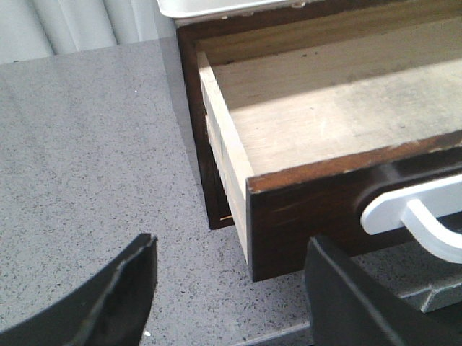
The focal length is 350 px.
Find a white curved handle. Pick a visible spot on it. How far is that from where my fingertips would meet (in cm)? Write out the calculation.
Where the fingertips would meet: pixel (230, 259), depth ≈ 11.6 cm
White curved handle: pixel (419, 216), depth ≈ 16.8 cm
Ahead = object depth − fingertip depth = 16.8 − 11.6 = 5.2 cm
Right of the fingertips ≈ 8.8 cm
Down from the fingertips ≈ -0.6 cm
Straight-line distance = √(ahead² + right² + down²) = √(5.2² + 8.8² + (-0.6)²) = 10.2 cm
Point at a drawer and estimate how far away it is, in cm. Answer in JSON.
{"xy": [302, 216], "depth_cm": 17.0}
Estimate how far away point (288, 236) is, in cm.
17.8
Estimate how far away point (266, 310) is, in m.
0.30
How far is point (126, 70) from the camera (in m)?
0.65
